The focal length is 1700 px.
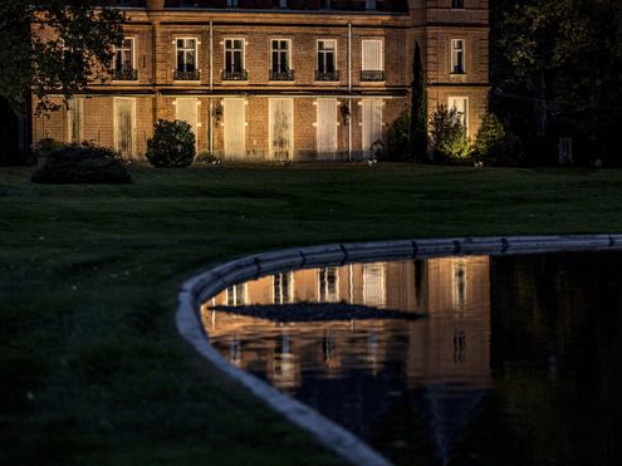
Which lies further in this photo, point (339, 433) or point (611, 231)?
point (611, 231)

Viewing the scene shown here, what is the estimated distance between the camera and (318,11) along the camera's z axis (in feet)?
256

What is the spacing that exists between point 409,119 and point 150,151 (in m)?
16.1

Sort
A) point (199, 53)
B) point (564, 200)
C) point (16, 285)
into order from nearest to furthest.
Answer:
1. point (16, 285)
2. point (564, 200)
3. point (199, 53)

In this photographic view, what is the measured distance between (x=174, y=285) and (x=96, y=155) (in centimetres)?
2793

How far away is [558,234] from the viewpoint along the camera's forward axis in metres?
34.7

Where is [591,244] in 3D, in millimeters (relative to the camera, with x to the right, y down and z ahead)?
(5449, 220, 33180)

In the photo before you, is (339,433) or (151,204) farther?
(151,204)

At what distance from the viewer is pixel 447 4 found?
78251mm

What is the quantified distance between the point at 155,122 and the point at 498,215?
1399 inches

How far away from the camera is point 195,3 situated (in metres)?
76.3

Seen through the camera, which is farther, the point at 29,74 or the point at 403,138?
the point at 403,138

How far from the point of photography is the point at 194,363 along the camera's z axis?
1445 centimetres

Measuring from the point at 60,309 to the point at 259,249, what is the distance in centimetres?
1070

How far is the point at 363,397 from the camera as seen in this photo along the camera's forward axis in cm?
1415

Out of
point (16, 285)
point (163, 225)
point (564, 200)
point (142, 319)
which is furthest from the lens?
point (564, 200)

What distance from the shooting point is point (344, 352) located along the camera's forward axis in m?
17.1

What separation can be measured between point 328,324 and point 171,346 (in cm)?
429

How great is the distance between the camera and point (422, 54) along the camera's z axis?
77.9 meters

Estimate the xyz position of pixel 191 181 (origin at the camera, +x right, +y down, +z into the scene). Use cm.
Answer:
(-368, -159, 5248)

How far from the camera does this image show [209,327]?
1931 centimetres

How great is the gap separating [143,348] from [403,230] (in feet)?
66.8

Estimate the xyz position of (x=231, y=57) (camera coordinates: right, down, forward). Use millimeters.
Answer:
(-3576, -7946, 76951)
